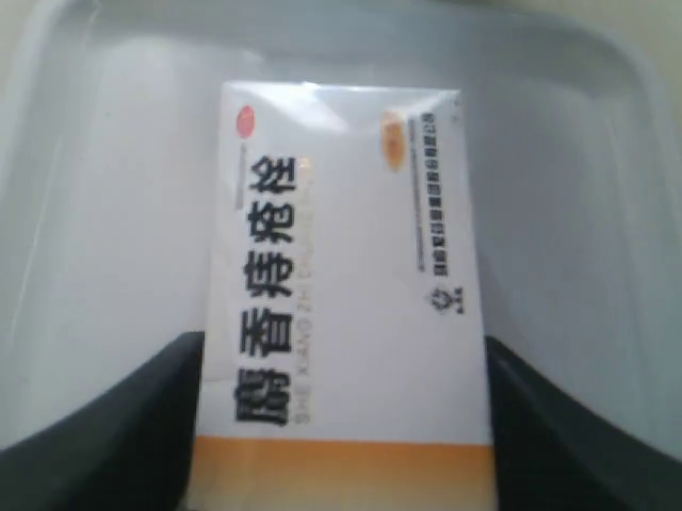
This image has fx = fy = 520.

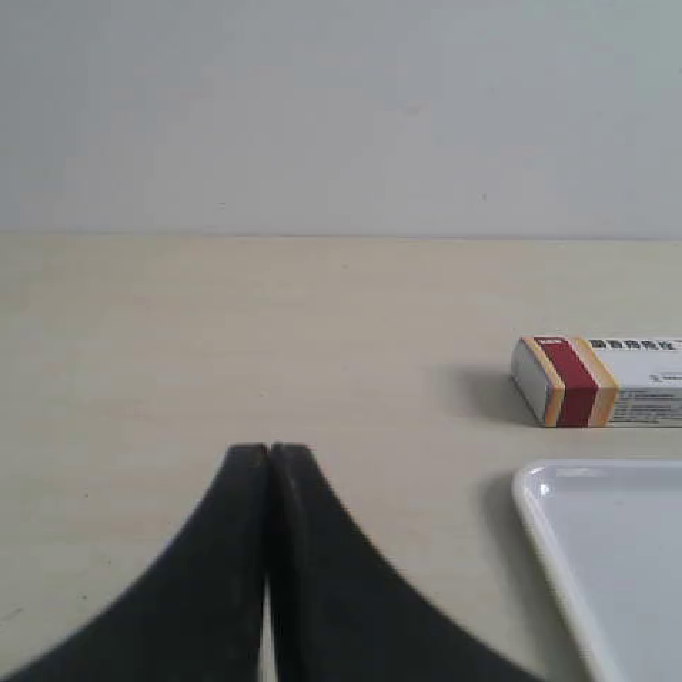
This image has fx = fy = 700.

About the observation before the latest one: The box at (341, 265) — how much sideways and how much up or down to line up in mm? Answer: left 1, up 31
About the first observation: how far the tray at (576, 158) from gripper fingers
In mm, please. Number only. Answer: 99
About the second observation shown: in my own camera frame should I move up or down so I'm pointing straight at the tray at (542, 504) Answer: down
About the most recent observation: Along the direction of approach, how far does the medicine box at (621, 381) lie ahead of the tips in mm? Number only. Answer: 286
